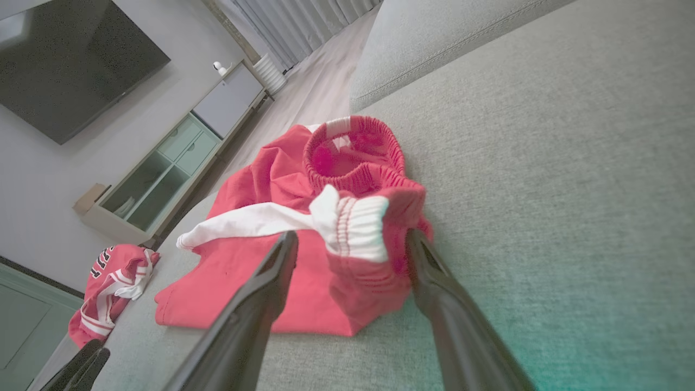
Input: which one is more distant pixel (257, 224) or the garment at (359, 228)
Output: Pixel (257, 224), it's more distant.
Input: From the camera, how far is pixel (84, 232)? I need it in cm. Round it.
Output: About 172 cm.
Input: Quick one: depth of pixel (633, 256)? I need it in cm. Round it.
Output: It's 9 cm away.
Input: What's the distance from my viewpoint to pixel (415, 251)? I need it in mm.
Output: Looks like 92 mm.
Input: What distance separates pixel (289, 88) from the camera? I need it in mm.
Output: 2850 mm, roughly.
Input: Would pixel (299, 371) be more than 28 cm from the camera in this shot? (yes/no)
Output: No
